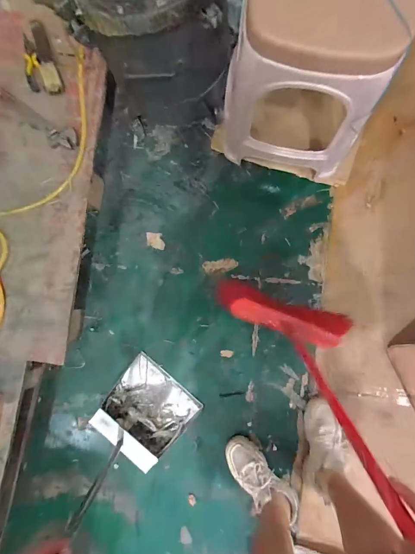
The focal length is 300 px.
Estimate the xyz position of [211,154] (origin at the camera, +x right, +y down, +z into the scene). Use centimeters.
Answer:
(1.3, -38.4, 93.0)

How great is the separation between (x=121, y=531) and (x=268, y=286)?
869 mm

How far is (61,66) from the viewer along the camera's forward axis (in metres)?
0.815

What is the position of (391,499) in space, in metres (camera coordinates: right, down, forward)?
(0.231, 0.280, 0.375)

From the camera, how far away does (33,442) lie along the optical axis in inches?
36.12

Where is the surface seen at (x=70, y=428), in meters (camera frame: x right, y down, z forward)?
(-0.432, 0.474, 0.934)

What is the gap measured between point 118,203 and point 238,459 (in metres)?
0.833

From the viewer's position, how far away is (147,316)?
928 mm

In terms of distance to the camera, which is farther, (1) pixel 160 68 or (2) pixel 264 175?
(2) pixel 264 175

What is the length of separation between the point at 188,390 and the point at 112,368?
0.246 metres

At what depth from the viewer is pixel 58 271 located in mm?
793

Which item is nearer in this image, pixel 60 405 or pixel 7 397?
pixel 7 397

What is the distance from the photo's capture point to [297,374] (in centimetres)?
88.4

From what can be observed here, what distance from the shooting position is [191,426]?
898 mm

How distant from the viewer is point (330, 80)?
21.17 inches

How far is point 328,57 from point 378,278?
60.2 cm

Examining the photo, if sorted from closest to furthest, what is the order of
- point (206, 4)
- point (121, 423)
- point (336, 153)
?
1. point (206, 4)
2. point (336, 153)
3. point (121, 423)

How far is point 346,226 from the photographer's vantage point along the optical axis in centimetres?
91.5

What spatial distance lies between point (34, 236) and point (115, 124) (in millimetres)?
440

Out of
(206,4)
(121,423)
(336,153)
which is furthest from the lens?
(121,423)

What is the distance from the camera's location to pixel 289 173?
916 mm

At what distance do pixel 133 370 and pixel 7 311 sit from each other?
38.4cm
